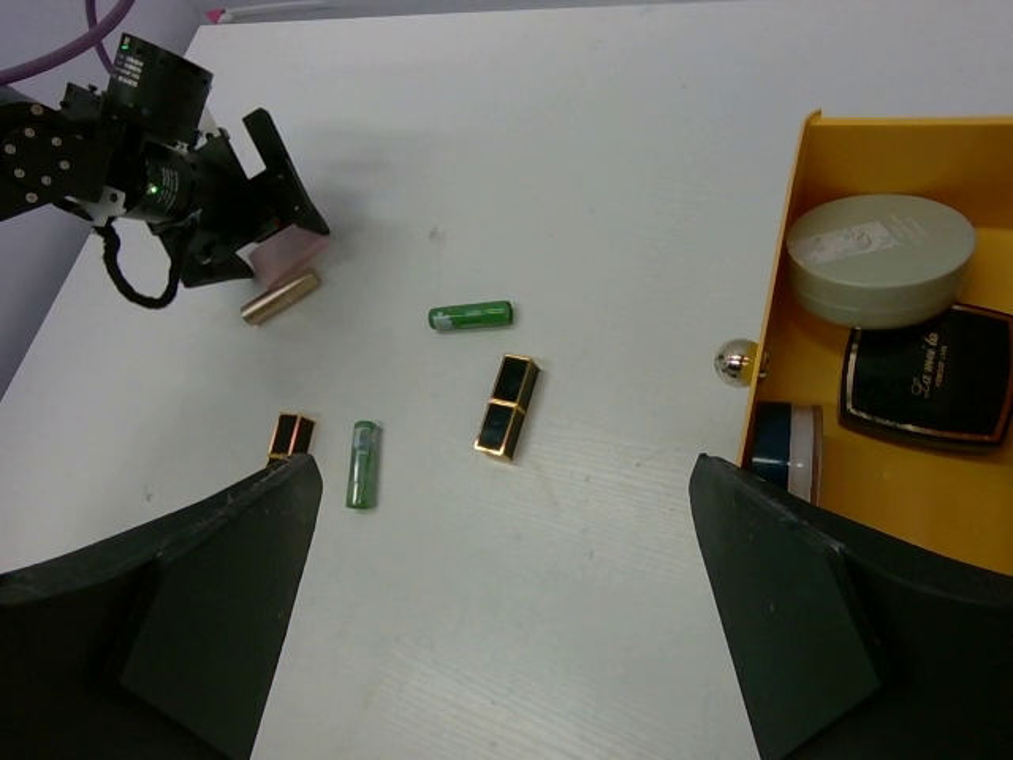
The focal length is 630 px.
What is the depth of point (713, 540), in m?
0.13
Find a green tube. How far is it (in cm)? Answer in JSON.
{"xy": [360, 497], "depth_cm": 47.4}
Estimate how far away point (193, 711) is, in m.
0.09
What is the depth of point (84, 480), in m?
0.61
